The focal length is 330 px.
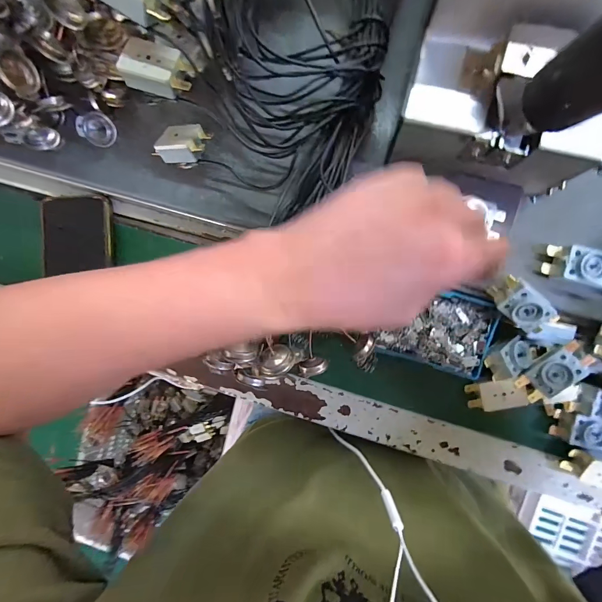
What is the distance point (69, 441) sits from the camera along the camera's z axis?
0.740 m

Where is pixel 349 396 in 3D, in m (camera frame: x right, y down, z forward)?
(0.048, 0.095, 0.328)

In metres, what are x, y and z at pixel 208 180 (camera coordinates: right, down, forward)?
(-0.085, -0.111, 0.303)

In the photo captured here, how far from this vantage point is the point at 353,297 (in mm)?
163

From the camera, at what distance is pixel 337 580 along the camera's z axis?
0.696 ft

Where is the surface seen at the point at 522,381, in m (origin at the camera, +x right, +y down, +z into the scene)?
(0.195, 0.071, 0.290)

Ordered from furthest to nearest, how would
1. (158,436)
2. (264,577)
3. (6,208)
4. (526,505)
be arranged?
(158,436) → (526,505) → (6,208) → (264,577)

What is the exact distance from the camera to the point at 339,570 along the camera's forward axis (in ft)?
0.716

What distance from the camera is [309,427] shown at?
1.178 feet

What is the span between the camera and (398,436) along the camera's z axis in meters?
0.325

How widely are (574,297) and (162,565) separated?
34.7cm

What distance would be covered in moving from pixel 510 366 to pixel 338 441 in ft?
0.579

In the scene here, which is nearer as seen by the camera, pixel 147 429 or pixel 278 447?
pixel 278 447

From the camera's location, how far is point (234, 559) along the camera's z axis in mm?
202

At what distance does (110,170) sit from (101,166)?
11mm

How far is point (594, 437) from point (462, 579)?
0.172 m

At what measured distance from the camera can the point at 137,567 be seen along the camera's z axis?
0.172 m

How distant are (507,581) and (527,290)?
0.671 ft

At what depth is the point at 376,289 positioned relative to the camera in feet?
0.529

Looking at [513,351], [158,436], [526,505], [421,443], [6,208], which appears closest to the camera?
[513,351]

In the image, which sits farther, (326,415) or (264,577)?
(326,415)

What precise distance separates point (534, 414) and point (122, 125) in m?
0.480

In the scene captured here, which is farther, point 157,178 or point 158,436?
point 158,436
